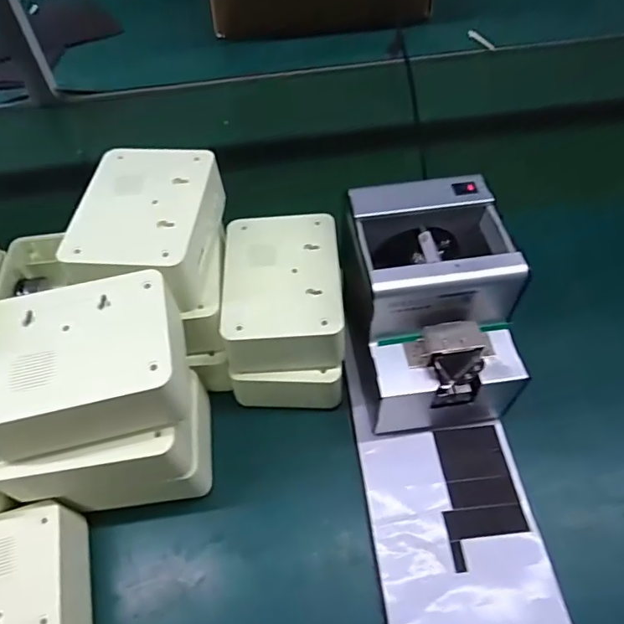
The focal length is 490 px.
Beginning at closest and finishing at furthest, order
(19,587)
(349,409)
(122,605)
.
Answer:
(19,587) < (122,605) < (349,409)

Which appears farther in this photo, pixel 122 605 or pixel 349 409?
pixel 349 409

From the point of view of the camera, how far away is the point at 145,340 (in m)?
0.327

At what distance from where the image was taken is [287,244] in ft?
1.487

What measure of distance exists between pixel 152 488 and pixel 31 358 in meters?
0.154

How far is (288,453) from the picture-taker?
445mm

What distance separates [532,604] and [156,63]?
0.983 meters

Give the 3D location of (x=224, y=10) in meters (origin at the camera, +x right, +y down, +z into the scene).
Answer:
(-0.157, -0.538, 0.906)

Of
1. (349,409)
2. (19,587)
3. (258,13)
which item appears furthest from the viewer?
(258,13)

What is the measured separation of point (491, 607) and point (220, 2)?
98.5cm

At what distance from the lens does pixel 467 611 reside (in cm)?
36.5

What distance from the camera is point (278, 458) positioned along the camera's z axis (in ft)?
1.454

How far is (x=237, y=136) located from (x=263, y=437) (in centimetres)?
56.8

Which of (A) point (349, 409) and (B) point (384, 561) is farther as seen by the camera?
(A) point (349, 409)

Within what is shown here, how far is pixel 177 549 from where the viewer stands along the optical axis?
40.0 cm

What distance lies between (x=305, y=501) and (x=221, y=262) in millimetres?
226

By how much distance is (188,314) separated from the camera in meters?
0.401

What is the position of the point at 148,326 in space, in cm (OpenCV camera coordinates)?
(-11.3, 1.0, 33.5)

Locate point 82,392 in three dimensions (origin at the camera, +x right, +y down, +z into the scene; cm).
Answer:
(-14.5, 5.1, 30.4)

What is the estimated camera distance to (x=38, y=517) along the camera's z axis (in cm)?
36.5

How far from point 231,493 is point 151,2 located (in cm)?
100.9

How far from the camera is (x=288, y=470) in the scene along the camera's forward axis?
437 mm

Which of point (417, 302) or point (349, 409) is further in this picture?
point (349, 409)
